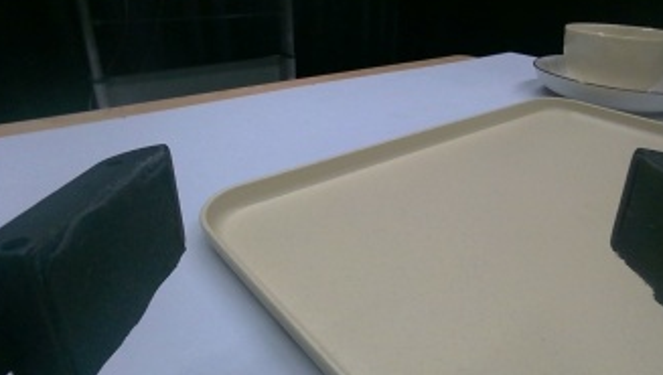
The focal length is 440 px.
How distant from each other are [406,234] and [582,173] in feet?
0.523

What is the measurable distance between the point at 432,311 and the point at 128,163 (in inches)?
5.51

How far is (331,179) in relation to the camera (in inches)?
11.24

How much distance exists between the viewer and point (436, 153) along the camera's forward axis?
32.8cm

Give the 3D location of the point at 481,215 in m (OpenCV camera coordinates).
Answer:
(0.087, 0.016, 0.249)

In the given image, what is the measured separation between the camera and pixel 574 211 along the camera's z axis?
0.253m

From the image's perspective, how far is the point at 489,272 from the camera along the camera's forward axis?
20.4 cm

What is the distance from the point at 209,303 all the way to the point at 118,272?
4.83 inches

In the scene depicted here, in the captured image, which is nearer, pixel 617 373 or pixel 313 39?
pixel 617 373

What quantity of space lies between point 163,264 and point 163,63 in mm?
1693

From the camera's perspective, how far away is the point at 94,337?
67mm

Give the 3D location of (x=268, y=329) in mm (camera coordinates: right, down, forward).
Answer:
(-24, 56, 175)

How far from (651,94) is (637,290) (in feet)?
0.946

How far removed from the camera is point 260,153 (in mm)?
331

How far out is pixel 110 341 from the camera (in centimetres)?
7.1

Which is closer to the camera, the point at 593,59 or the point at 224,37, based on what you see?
the point at 593,59

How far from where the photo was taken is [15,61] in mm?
1428

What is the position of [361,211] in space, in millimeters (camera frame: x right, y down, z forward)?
(18, 14, 253)

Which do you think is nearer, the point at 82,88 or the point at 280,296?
the point at 280,296

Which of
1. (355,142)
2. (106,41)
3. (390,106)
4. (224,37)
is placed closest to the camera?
(355,142)

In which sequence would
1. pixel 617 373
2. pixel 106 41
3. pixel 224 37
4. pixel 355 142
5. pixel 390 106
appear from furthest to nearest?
pixel 224 37 > pixel 106 41 > pixel 390 106 > pixel 355 142 > pixel 617 373

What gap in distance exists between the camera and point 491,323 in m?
0.176

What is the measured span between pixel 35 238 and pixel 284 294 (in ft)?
0.462
